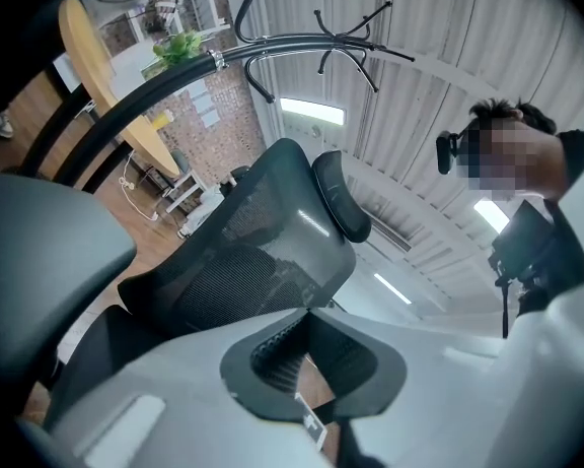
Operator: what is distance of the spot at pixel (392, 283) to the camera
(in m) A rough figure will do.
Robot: The spot at pixel (392, 283) appears at a camera distance of 3.29 m.
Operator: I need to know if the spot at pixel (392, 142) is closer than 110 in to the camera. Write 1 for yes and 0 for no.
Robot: 1
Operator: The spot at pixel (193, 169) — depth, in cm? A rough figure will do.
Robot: The z-distance from the camera to the spot at pixel (193, 169) is 245 cm.
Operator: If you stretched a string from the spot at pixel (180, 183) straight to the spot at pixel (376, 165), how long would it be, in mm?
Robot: The vector from the spot at pixel (180, 183) to the spot at pixel (376, 165) has a length of 3255 mm.
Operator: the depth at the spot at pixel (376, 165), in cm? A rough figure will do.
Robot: The camera is separated from the spot at pixel (376, 165) by 206 cm.
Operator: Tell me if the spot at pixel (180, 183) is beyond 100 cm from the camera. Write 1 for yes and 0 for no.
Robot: 1
